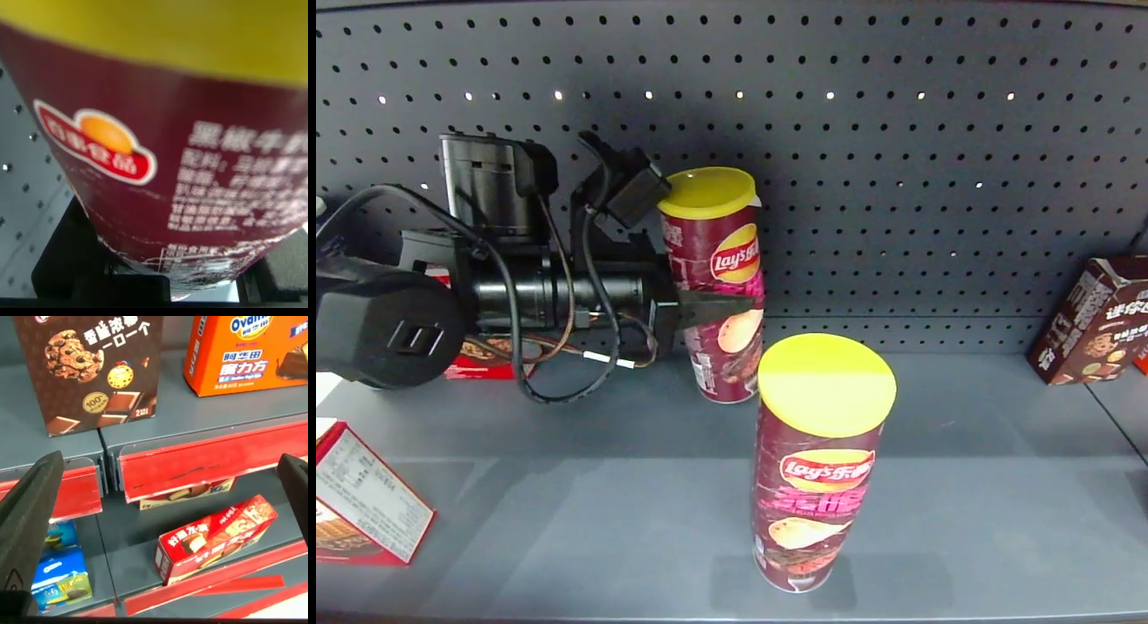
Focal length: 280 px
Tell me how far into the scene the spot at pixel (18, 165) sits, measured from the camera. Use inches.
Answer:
approximately 6.5 inches
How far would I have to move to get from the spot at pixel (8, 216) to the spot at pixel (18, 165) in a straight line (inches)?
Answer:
approximately 1.3 inches
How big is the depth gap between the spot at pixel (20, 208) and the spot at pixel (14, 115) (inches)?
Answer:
approximately 0.9 inches
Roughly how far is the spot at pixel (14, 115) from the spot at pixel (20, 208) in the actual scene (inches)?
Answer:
approximately 2.4 inches
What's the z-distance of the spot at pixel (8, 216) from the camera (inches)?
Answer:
approximately 6.5 inches
